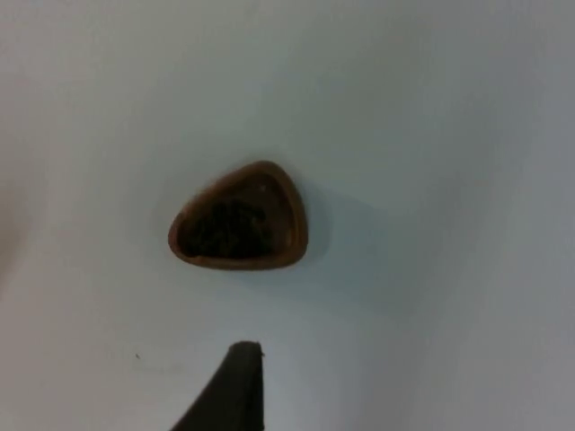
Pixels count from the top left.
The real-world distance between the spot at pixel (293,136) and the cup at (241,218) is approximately 7.7 cm.
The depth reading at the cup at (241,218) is 37.5 cm.
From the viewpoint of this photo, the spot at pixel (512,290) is 39.1 cm away.
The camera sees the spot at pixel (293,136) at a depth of 40.3 cm.
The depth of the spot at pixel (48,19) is 41.2 cm.
